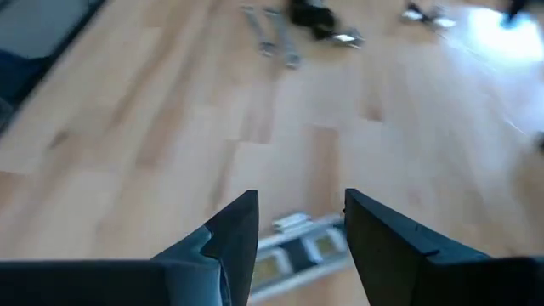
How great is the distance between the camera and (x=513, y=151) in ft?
1.029

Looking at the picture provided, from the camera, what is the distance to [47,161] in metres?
0.269

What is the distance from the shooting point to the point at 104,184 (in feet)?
0.856

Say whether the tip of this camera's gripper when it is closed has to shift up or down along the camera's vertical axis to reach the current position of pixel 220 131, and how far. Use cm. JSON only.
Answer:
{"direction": "up", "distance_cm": 4.3}

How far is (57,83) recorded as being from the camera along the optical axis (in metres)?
0.320

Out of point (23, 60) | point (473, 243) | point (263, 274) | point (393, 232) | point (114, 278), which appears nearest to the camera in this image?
point (114, 278)

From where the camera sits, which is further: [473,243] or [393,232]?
[473,243]

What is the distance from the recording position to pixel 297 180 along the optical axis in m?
0.276

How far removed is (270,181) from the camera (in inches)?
10.79

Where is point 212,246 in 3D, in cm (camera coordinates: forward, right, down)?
(6.3, -1.5, 2.1)

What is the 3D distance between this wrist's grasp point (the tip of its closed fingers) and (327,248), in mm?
140

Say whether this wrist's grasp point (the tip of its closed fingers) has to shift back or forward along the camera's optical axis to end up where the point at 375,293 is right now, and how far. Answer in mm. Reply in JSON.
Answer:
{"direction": "back", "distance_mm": 30}

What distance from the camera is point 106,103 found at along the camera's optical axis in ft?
1.020

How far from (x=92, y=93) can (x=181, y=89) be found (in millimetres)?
101

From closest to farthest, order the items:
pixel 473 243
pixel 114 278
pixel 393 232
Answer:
pixel 114 278
pixel 393 232
pixel 473 243

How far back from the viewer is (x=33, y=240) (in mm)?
231

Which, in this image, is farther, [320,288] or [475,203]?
[475,203]

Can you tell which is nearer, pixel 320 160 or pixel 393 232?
pixel 393 232

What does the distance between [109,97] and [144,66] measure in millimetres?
60

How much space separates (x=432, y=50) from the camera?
399 millimetres

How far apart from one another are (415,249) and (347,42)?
377 mm

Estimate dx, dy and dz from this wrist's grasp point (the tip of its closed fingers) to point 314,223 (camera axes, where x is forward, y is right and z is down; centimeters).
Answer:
(13.3, 2.3, 4.3)

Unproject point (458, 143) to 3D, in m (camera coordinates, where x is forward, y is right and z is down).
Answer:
(0.314, 0.209, -0.012)

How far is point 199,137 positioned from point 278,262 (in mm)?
154

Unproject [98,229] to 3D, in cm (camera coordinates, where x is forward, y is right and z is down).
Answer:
(23.9, -15.7, 6.6)

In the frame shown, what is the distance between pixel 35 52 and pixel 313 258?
412mm

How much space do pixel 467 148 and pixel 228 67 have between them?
0.302 m
